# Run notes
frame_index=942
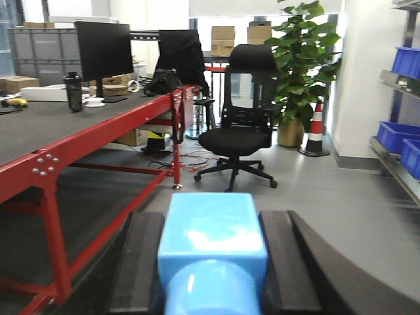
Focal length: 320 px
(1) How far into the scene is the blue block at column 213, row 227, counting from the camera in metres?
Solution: approx. 0.09m
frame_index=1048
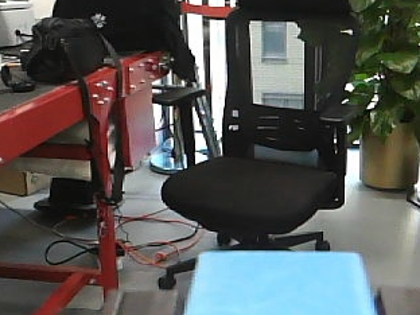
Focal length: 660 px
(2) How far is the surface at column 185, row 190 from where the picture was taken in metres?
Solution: approx. 2.06m
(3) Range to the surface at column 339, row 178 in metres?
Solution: approx. 2.17m
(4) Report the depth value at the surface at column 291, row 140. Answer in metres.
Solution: approx. 2.31m
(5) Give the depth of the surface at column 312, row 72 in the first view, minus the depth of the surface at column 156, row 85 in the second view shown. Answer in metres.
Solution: 0.80m
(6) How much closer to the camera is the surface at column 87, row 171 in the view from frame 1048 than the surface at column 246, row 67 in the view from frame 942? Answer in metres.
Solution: 0.59m
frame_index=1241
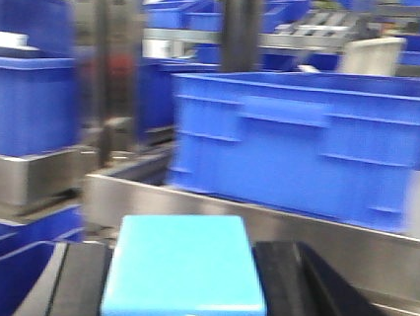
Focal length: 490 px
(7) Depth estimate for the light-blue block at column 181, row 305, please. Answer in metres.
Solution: approx. 0.09m
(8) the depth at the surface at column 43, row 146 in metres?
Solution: approx. 0.77m
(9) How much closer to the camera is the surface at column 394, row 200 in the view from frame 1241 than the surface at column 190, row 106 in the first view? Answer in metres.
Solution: 2.05m
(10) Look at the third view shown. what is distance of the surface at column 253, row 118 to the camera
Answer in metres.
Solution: approx. 0.63m
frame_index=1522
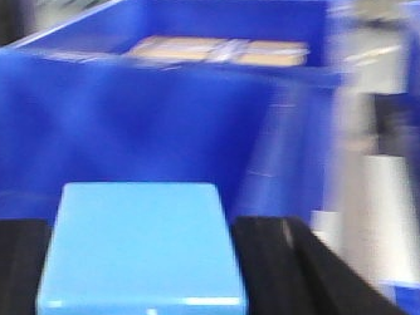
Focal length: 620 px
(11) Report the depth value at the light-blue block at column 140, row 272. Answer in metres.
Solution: approx. 0.10m
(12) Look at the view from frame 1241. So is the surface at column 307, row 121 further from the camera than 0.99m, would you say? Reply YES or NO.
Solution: NO
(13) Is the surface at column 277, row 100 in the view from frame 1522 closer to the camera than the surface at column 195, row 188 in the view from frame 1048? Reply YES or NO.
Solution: YES
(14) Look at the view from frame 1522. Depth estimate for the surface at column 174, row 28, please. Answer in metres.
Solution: approx. 1.01m
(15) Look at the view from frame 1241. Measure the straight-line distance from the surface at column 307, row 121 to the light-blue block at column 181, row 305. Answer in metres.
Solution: approx. 0.53m
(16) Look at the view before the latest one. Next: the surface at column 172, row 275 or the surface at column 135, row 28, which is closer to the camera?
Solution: the surface at column 172, row 275
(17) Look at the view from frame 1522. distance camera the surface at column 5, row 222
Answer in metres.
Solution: approx. 0.11m
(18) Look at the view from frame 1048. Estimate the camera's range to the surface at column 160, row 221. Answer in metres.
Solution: approx. 2.80m
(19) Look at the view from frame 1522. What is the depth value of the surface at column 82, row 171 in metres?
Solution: approx. 0.63m
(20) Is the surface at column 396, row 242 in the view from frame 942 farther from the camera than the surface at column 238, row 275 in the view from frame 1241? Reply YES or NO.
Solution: YES
